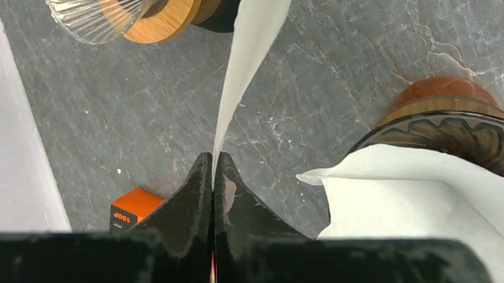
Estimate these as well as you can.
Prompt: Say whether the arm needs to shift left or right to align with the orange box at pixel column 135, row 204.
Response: left

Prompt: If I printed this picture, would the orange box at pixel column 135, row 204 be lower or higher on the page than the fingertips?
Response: lower

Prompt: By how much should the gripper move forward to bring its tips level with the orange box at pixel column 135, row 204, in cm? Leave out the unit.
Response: 14.4

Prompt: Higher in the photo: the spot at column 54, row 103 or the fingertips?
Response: the spot at column 54, row 103

